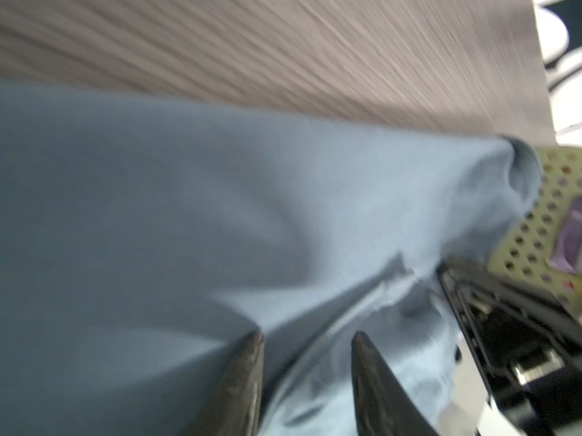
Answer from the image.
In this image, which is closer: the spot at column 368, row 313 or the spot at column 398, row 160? the spot at column 398, row 160
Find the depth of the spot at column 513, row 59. 19.5 centimeters
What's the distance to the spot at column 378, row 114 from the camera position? 10.8 centimeters
